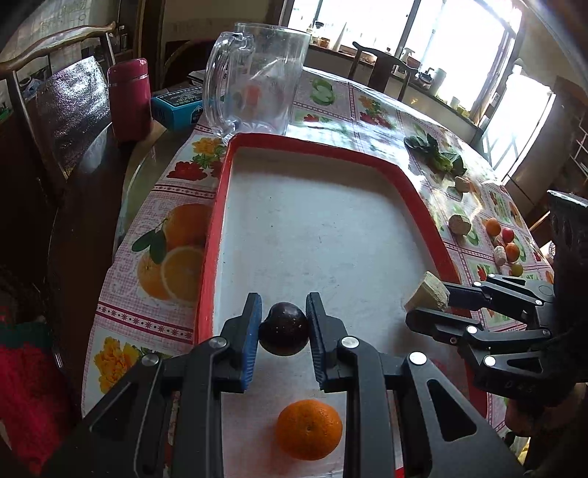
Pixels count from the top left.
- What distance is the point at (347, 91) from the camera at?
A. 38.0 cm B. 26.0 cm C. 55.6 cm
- A
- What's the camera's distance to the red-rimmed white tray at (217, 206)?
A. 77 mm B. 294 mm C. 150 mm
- C
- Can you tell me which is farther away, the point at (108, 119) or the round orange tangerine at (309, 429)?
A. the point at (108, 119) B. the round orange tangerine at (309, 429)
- A
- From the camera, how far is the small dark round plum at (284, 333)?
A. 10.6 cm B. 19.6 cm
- A
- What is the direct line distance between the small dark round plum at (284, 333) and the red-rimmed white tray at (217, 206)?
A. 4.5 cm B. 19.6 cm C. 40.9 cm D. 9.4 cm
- D
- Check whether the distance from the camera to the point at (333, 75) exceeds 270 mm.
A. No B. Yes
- B
